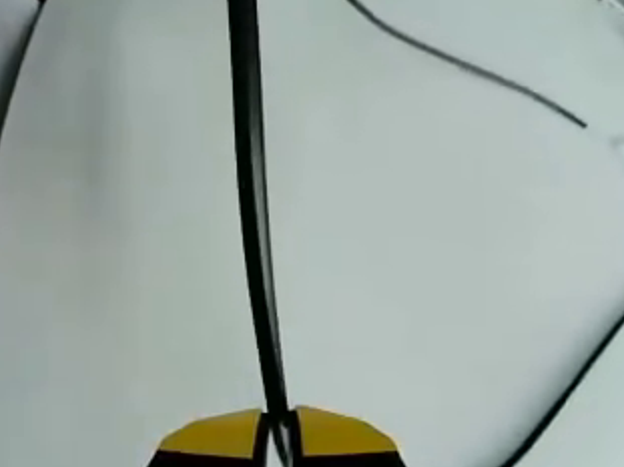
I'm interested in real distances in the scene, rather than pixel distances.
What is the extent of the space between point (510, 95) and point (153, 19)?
13.32 inches

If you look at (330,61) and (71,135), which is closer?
(71,135)

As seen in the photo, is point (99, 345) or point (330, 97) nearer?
point (99, 345)

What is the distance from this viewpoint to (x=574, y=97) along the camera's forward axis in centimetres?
41.2

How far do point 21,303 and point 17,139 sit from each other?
117 millimetres

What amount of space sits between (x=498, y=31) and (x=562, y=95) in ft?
0.36

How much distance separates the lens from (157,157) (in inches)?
9.63

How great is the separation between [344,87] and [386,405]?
228mm

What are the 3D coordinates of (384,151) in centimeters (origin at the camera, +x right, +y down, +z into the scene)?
(5.1, -5.6, 28.9)

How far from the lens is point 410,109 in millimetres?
319

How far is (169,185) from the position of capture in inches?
9.33

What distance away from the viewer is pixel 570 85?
42.6 centimetres

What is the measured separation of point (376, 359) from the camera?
0.22 m

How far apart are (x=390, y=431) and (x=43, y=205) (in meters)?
0.23

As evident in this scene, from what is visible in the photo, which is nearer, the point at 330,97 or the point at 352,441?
the point at 352,441

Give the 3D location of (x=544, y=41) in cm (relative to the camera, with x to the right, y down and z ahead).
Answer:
(32.0, -24.8, 47.0)

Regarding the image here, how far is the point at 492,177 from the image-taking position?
0.997ft

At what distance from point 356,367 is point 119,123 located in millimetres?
208

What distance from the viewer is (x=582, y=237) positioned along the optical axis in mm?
300

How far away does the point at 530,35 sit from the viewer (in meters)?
0.47

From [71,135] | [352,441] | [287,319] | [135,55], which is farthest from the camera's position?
[135,55]

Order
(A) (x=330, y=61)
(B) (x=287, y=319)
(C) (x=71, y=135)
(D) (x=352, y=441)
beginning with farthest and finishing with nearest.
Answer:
1. (A) (x=330, y=61)
2. (C) (x=71, y=135)
3. (B) (x=287, y=319)
4. (D) (x=352, y=441)

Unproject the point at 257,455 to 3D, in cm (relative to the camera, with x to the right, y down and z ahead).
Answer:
(-1.0, 4.8, 8.2)
